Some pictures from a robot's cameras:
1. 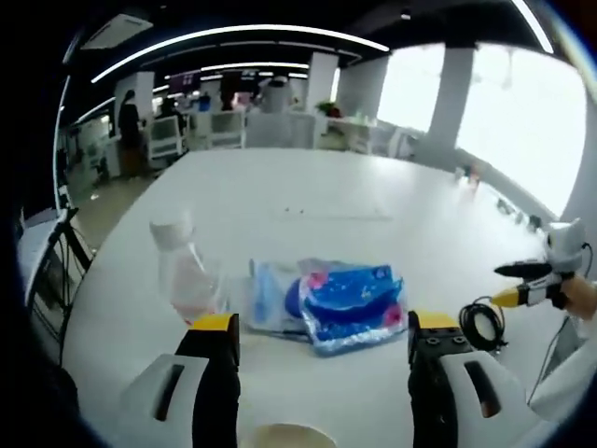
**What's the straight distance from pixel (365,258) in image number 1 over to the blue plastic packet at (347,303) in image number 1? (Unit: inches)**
5.7

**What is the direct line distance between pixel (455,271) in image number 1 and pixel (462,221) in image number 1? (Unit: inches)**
12.2

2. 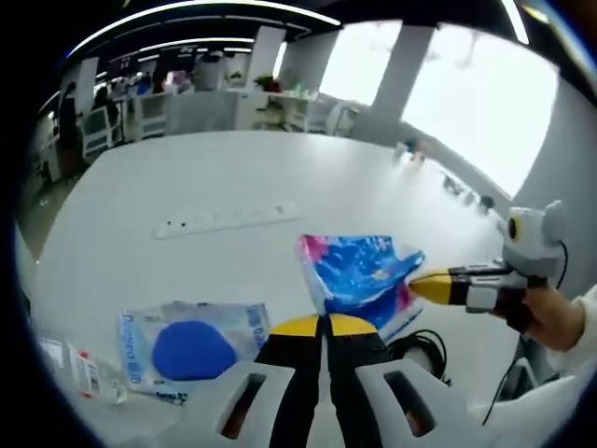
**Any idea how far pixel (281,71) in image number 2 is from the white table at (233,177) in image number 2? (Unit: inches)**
227.2

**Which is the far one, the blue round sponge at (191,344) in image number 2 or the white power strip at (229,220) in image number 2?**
white power strip

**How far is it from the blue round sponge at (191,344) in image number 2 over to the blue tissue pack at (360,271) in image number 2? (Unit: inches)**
8.1

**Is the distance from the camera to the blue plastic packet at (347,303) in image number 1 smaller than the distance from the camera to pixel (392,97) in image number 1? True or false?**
True.

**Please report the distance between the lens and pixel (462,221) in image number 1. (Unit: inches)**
21.9

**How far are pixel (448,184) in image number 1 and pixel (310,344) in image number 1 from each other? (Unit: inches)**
41.9

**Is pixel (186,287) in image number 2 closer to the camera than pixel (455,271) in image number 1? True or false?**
True.

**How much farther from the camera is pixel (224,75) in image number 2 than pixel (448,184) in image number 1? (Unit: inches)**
28.8

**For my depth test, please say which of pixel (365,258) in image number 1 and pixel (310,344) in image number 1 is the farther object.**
pixel (365,258) in image number 1

